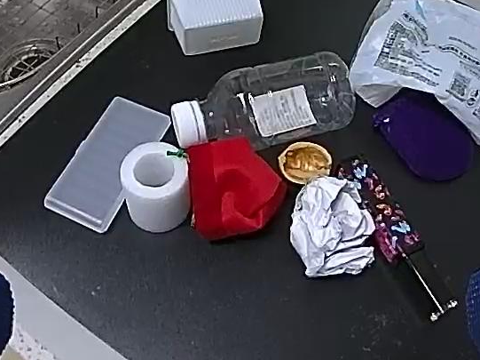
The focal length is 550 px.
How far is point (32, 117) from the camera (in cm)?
41.8
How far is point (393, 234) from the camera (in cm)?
33.8
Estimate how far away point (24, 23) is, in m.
0.714
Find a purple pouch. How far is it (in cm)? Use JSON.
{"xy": [420, 130], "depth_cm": 40.4}
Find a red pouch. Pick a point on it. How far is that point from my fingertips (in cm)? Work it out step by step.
Where the fingertips would meet: pixel (234, 261), depth ≈ 13.1 cm
Red pouch: pixel (238, 189), depth ≈ 33.5 cm
Ahead = object depth − fingertip depth = 33.5 − 13.1 = 20.4 cm
Right of the fingertips ≈ 0.2 cm
Down from the fingertips ≈ 0.9 cm
Distance = √(ahead² + right² + down²) = √(20.4² + 0.2² + 0.9²) = 20.4 cm
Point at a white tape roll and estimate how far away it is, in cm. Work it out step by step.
Location: (154, 173)
Opposite edges: (152, 142), (157, 232)
Span in the image = √((157 − 152)² + (232 − 142)²) = 90 px
True span ≈ 5.9 cm
Distance from the camera = focal length × true span ÷ span in the image = 550 × 5.9 ÷ 90 = 36.1 cm
